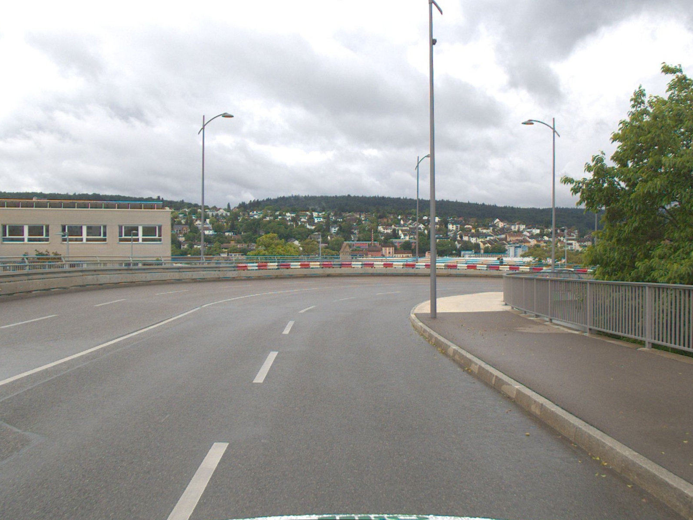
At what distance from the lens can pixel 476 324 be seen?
16.2 m

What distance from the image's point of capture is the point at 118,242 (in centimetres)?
6543

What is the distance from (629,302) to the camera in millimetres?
12144

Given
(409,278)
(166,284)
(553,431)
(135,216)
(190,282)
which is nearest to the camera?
(553,431)

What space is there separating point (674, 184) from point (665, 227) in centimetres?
368

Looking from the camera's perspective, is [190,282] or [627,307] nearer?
[627,307]

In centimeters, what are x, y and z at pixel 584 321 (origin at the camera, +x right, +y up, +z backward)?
(480, -118, -1419)

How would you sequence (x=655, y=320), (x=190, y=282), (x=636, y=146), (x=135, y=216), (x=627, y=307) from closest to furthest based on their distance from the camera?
(x=655, y=320), (x=627, y=307), (x=636, y=146), (x=190, y=282), (x=135, y=216)

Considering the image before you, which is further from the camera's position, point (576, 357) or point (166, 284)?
point (166, 284)

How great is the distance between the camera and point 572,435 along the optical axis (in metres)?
6.24

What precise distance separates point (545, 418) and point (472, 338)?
245 inches

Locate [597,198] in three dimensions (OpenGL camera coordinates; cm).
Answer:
(503, 118, -1407)

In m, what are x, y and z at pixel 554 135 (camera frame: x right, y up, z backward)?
(10.74, 6.14, -36.31)

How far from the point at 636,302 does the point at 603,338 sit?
1.39 meters

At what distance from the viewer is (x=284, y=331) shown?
599 inches

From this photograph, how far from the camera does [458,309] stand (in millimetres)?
21528

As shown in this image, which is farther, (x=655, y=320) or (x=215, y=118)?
(x=215, y=118)

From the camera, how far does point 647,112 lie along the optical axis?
13522mm

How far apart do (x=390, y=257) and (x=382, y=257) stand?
0.93 metres

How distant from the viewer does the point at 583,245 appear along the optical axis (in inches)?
590

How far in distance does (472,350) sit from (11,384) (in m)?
6.81

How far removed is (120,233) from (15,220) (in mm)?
9184

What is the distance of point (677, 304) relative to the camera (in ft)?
34.3
